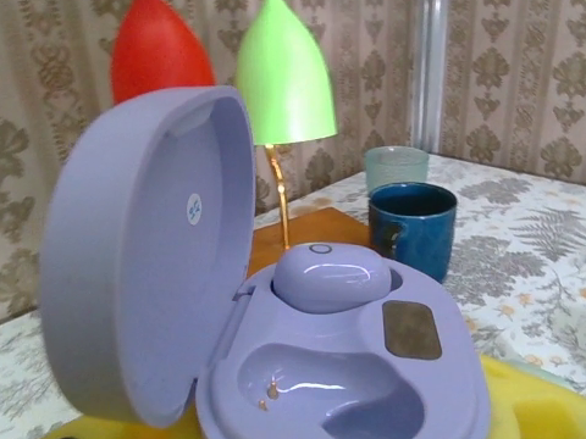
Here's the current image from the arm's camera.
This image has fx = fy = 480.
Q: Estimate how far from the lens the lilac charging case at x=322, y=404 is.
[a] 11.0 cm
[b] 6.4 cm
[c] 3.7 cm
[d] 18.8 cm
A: b
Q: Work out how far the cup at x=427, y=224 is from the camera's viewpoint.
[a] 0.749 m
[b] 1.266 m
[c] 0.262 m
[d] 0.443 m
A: d
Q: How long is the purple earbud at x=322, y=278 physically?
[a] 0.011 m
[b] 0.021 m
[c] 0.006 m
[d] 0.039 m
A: b
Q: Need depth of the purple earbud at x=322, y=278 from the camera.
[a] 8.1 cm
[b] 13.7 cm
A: a
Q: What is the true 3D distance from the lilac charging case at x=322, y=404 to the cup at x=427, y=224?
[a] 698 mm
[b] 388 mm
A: b
